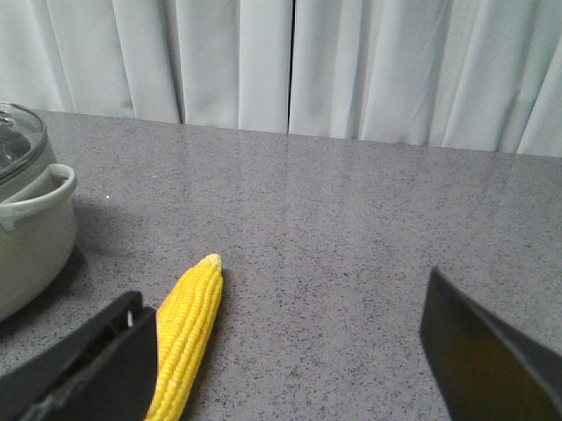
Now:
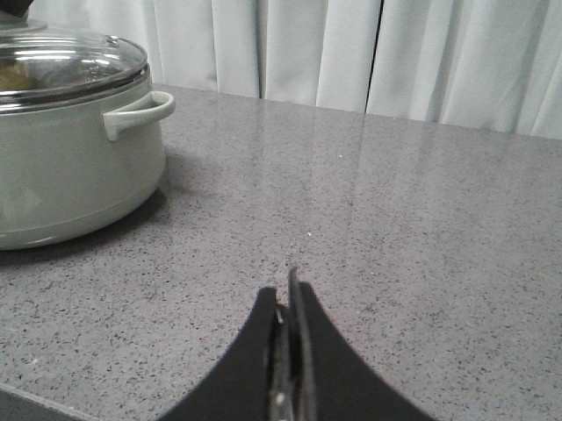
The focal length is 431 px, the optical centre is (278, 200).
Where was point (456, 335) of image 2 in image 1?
[375, 391]
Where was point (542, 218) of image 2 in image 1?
[451, 243]
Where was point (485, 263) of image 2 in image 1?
[401, 302]
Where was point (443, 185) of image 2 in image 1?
[362, 214]
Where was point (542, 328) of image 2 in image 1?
hidden
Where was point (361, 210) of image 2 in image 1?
[285, 254]
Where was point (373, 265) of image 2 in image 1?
[298, 319]
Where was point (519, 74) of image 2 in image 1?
[426, 91]
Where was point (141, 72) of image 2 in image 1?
[36, 147]
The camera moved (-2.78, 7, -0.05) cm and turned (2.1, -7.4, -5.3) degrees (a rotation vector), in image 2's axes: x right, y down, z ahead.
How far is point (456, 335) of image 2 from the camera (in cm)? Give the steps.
Same point in image 1: (375, 391)
Lens distortion: small
Corrected for the turn = (375, 391) rotated by (-2.1, 7.4, 5.3) degrees = (418, 429)
Shift in y = 429 - 335 = 94 px
Pixels from centre = 429 - 200 = 229 px
Depth = (focal length * move down - pixels from centre * move ahead) / shift = (431 * 7 - 229 * (-0.05)) / 94 = (3017 - (-11.45)) / 94 = 3028.45 / 94 = 32.2 cm
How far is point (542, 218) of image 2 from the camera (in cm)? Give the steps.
Same point in image 1: (451, 243)
Lens distortion: small
Corrected for the turn = (451, 243) rotated by (-2.1, 7.4, 5.3) degrees = (515, 282)
Shift in y = 282 - 218 = 64 px
Pixels from centre = 282 - 200 = 82 px
Depth = (focal length * move down - pixels from centre * move ahead) / shift = (431 * 7 - 82 * (-0.05)) / 64 = (3017 - (-4.1)) / 64 = 3021.1 / 64 = 47.2 cm
